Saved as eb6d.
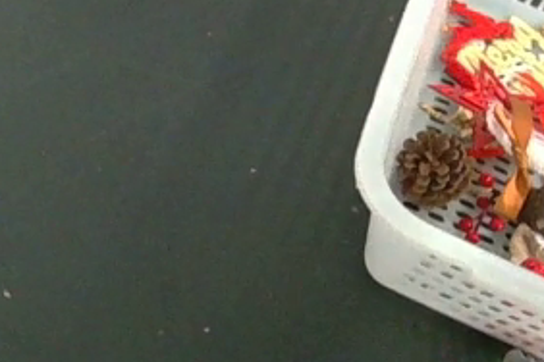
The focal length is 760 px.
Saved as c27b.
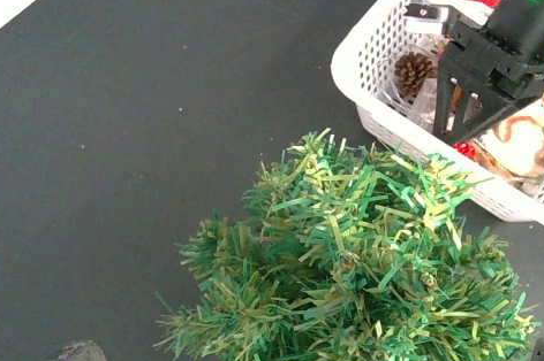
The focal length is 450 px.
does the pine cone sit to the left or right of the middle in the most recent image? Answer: Right
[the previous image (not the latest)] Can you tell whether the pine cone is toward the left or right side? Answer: Right
